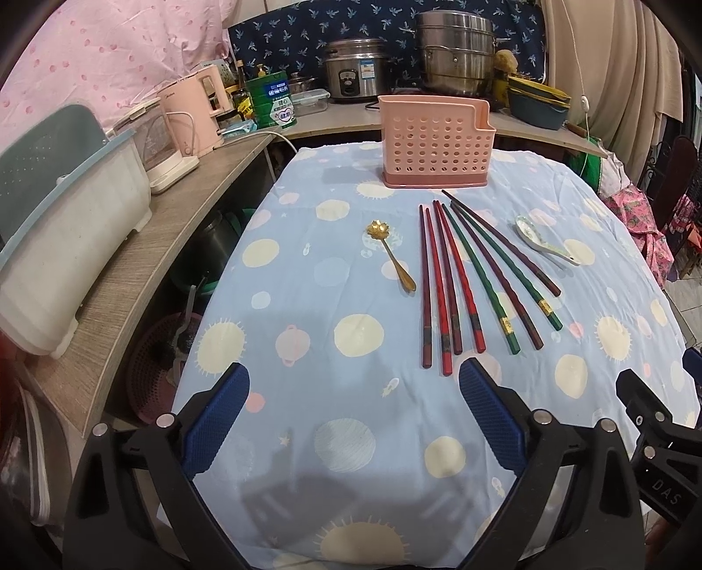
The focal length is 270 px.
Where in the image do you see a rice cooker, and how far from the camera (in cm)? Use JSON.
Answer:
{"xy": [356, 70], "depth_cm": 72.2}

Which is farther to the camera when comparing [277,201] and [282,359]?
[277,201]

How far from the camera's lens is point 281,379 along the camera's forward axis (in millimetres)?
229

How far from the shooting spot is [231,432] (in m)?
0.20

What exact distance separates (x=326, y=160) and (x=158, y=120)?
495 mm

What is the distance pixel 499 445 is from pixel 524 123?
96.0cm

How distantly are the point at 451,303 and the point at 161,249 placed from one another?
38.8cm

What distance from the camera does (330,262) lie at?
31.7 centimetres

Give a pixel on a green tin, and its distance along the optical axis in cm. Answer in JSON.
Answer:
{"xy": [272, 105], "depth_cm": 63.4}

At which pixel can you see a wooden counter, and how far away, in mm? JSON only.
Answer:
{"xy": [132, 272], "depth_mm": 296}

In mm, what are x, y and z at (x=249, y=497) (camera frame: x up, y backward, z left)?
(-176, -158, 84)

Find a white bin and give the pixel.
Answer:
(66,254)

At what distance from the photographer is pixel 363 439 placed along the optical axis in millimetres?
190

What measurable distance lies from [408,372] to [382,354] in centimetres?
2.9

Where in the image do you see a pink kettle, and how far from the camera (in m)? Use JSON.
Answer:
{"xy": [198, 114], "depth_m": 0.524}

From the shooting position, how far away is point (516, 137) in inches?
24.96

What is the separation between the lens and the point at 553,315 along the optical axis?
229mm

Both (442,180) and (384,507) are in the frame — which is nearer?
(384,507)

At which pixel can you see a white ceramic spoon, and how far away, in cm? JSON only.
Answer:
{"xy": [541, 244], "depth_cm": 30.0}

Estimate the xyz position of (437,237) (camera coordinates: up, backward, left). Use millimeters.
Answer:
(59, -330, -110)

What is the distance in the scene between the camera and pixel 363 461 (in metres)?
0.18

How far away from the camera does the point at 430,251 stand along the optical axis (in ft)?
1.03

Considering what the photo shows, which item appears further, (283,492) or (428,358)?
(428,358)
